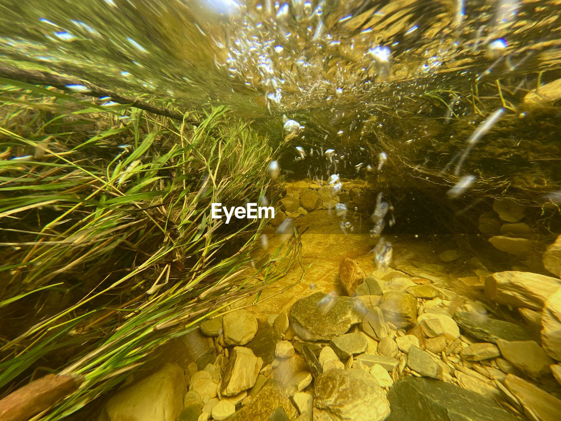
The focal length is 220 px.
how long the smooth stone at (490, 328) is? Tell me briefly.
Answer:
About 11.9 cm.
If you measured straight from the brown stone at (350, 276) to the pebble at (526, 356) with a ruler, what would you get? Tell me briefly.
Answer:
Approximately 23.6 cm.
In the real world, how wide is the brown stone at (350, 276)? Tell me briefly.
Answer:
It's about 5.2 cm across.
